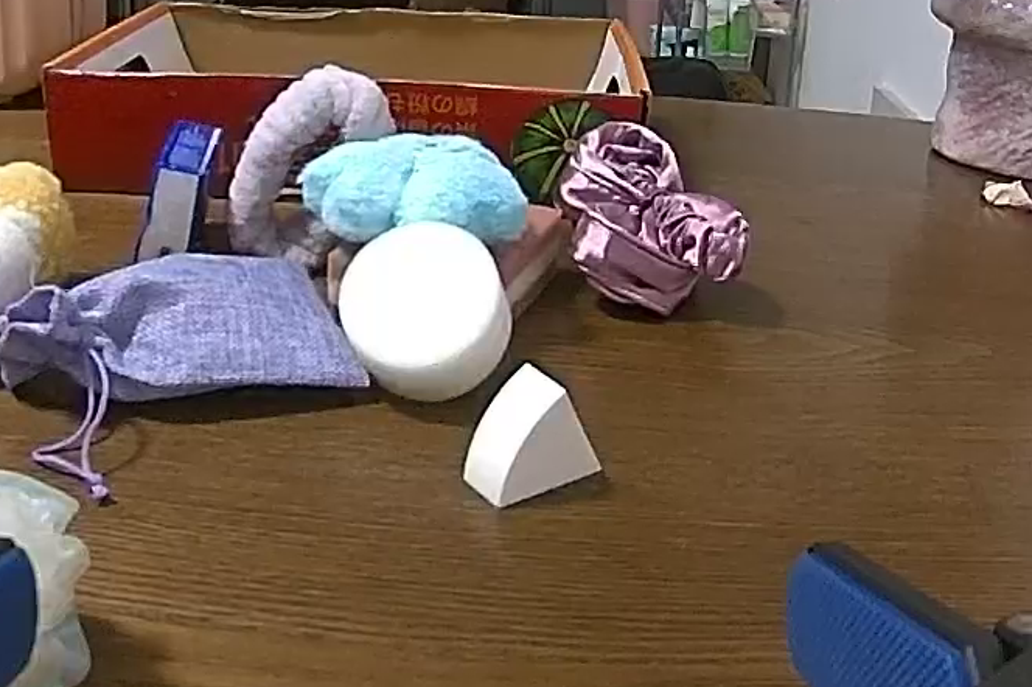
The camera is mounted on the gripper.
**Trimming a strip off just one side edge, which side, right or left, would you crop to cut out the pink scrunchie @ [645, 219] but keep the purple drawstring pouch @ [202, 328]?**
right

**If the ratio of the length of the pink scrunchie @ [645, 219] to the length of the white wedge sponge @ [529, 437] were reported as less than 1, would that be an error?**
yes

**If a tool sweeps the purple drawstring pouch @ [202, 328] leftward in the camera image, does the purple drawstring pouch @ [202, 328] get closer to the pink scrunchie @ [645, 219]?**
no

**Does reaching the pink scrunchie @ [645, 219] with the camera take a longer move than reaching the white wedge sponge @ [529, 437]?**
yes

